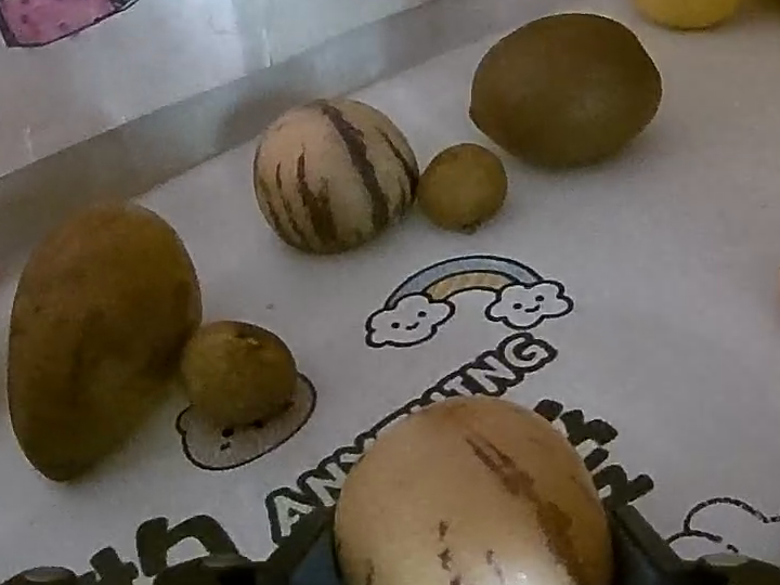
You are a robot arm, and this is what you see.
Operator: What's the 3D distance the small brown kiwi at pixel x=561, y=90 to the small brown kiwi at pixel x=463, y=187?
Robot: 4.8 cm.
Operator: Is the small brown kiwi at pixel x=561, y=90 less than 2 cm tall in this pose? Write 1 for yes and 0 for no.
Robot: 0
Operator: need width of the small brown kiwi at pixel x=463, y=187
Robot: 2.9 cm.
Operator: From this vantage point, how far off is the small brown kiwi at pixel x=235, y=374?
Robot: 19.8 cm.
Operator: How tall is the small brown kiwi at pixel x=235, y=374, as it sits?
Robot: 2.6 cm.
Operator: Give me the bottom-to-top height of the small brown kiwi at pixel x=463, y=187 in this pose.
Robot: 2.1 cm.
